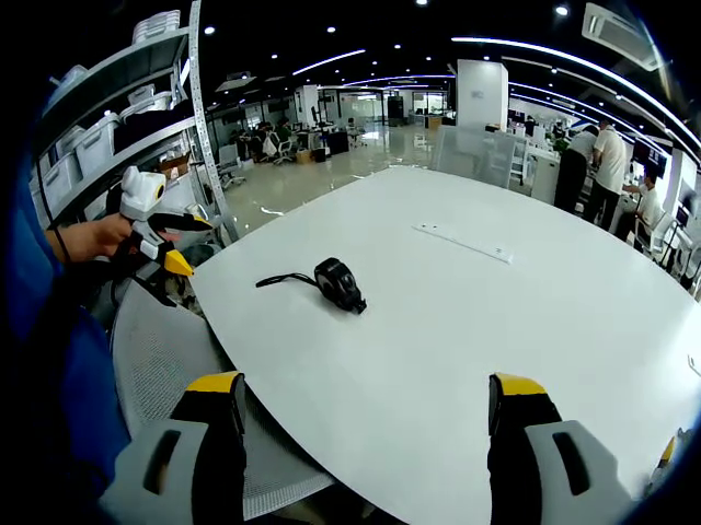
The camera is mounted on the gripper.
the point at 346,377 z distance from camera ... 13.0 inches
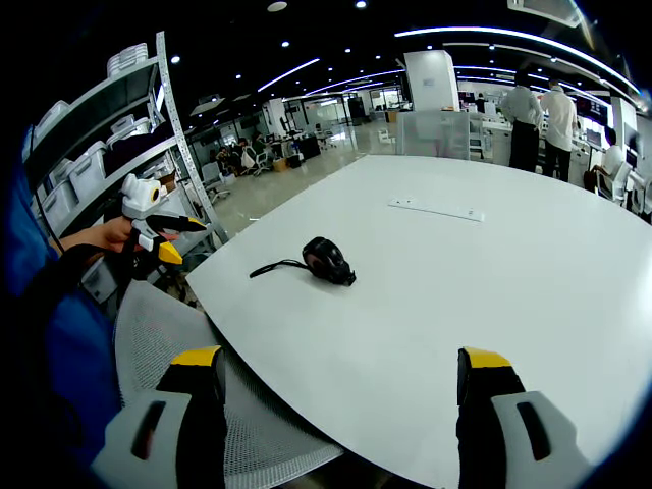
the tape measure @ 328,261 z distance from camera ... 15.9 inches
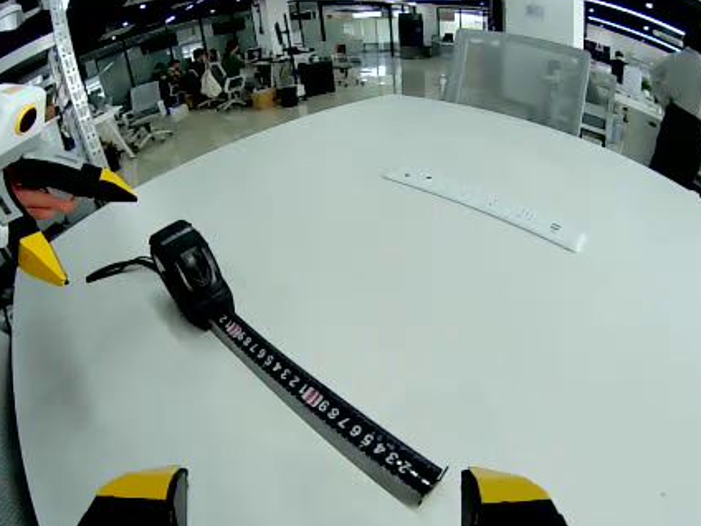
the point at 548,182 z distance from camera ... 20.0 inches
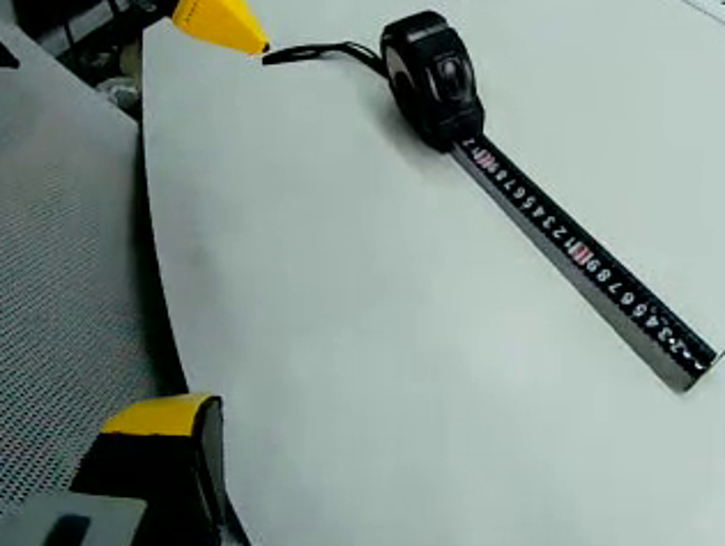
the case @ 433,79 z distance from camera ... 12.0 inches
